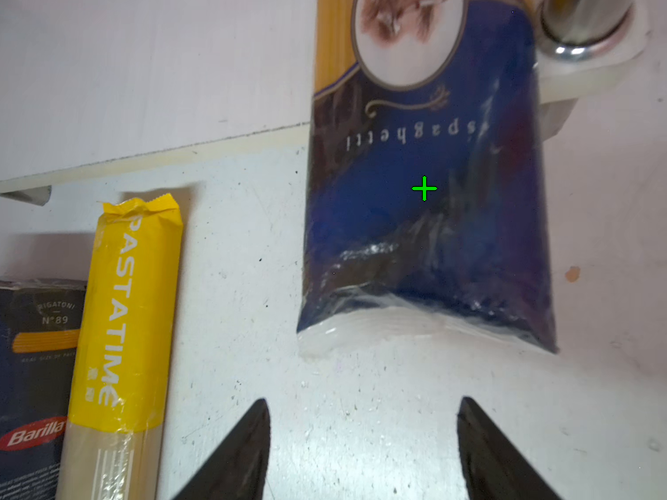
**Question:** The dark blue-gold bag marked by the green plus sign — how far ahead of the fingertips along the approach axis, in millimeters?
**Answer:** approx. 28 millimetres

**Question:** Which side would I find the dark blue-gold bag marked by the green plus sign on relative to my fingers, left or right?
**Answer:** right

